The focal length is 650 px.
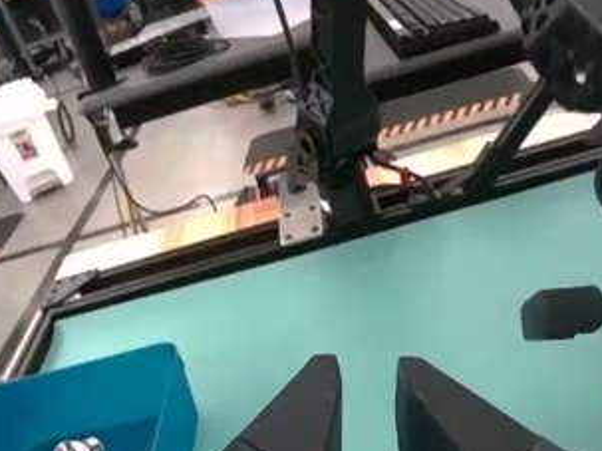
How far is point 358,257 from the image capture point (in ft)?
2.225

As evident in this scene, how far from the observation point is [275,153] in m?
3.324

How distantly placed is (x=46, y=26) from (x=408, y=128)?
3975mm

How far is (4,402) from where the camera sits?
21.72 inches

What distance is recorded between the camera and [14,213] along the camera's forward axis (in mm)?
3671

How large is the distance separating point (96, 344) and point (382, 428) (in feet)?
1.147

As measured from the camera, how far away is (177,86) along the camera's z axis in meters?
1.037

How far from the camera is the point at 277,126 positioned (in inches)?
144.44

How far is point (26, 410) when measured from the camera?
0.557 m

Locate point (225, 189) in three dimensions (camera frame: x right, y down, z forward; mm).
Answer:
(-361, -167, 3117)

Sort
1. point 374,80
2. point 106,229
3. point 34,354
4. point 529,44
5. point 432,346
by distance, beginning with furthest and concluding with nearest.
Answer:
1. point 106,229
2. point 374,80
3. point 34,354
4. point 432,346
5. point 529,44

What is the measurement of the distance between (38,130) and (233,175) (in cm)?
125.1

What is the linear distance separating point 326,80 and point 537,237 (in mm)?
252

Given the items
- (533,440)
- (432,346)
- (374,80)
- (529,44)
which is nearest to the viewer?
(533,440)

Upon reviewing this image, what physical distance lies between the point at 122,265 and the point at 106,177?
3.129 metres

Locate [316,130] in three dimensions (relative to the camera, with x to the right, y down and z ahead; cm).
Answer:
(1.6, -9.6, 66.2)

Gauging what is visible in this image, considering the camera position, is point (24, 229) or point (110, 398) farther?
point (24, 229)

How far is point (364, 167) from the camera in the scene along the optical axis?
0.730 m

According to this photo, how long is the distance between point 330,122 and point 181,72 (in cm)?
47.6

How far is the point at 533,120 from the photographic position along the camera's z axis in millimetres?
664

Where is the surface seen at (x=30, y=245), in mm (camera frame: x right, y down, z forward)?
(-1348, 102, 3225)

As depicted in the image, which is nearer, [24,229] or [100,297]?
[100,297]

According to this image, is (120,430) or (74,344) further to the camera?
(74,344)
